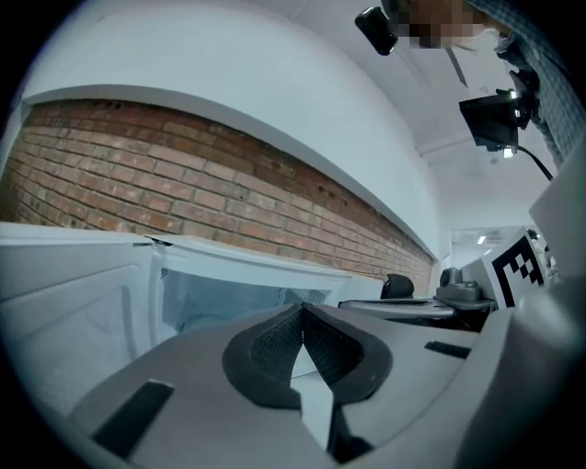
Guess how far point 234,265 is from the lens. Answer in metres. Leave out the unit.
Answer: 0.171
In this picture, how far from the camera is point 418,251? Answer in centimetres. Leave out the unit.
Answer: 147.9
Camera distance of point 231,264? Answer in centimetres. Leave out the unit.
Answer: 16.9
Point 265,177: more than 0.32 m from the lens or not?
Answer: Yep.
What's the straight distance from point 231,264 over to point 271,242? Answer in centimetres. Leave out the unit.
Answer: 37.7
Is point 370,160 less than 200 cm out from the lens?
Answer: Yep.
